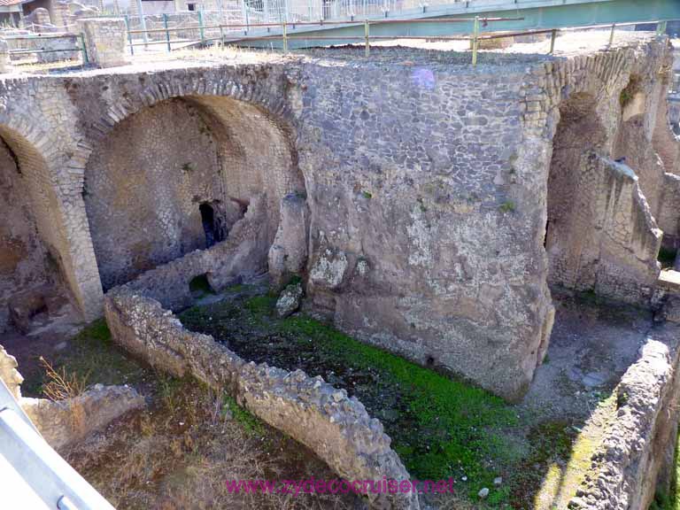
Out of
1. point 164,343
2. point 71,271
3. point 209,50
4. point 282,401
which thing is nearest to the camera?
point 282,401

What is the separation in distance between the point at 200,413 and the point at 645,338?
7.20 metres

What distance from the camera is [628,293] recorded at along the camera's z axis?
1048 centimetres

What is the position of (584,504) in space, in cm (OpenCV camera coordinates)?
(286, 291, 655)

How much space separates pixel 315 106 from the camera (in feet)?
33.1

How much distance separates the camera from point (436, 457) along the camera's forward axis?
24.8 ft

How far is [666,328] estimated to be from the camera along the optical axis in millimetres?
9609

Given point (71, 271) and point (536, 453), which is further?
point (71, 271)

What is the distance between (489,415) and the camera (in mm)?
8258

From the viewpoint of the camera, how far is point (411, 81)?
8.44m

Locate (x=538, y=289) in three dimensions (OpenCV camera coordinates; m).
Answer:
(2.91, 0.50, 8.23)

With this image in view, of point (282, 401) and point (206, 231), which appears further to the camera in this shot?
point (206, 231)

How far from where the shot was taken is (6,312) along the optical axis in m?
10.9

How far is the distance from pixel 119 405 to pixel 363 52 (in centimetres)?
823

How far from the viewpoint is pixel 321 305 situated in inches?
424

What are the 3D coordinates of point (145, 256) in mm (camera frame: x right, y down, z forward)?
(-4206, 29, 12148)

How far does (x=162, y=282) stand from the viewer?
35.7 ft

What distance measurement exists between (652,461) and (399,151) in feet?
19.6

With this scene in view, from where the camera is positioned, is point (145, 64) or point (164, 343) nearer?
point (164, 343)

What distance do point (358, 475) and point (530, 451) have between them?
278 centimetres

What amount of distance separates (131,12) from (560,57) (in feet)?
59.3

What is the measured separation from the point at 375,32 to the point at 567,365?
7.75 meters

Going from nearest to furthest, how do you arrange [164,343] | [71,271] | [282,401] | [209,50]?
1. [282,401]
2. [164,343]
3. [71,271]
4. [209,50]
